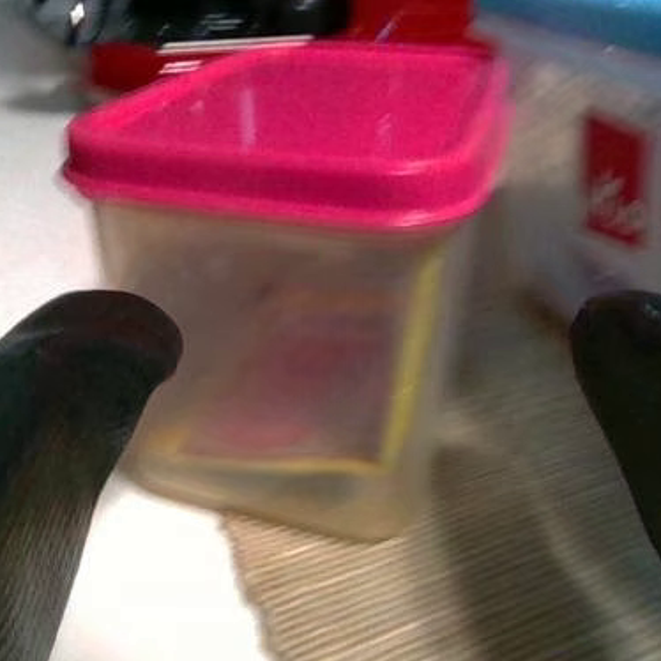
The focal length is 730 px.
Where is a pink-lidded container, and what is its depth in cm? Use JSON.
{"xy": [283, 193], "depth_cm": 10.3}
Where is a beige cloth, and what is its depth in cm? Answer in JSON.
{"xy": [527, 573], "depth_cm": 11.5}
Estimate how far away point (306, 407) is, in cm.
11.9
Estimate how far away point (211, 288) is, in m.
0.115
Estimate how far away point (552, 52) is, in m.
0.144
